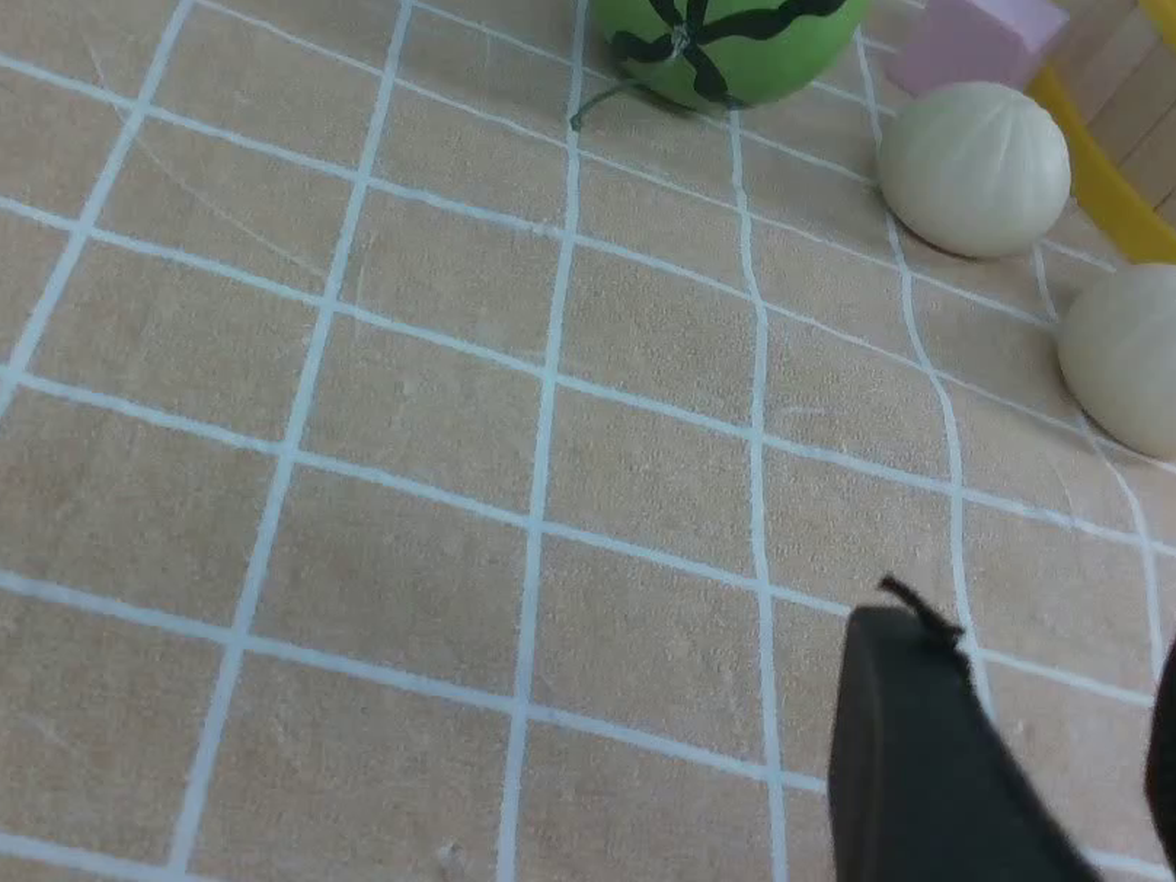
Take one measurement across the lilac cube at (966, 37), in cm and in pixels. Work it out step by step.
True size ≈ 3.7 cm
Edges: (922, 11), (1033, 76)
Size in the image = sqrt((1033 - 922)^2 + (76 - 11)^2) = 129 px
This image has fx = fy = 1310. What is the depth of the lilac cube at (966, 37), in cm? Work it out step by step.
Depth = focal length * true size / size in the image = 1310 * 3.7 / 129 = 37.6 cm
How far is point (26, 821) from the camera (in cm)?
16.5
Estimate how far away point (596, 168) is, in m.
0.312
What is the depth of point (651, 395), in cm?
26.7
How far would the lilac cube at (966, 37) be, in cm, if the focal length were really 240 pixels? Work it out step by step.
Depth = focal length * true size / size in the image = 240 * 3.7 / 129 = 6.9 cm
